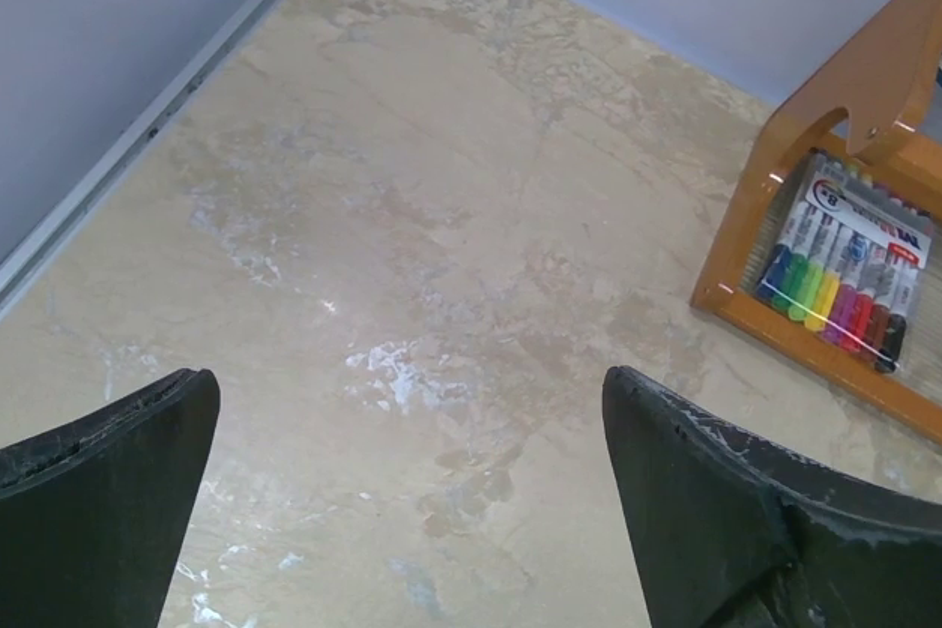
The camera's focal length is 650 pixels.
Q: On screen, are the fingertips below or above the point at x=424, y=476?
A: above
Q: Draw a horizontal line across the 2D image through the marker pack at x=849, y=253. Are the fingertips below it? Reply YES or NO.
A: YES
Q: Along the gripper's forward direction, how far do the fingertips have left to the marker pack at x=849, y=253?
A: 0.223 metres
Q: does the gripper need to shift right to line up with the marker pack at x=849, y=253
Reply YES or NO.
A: YES
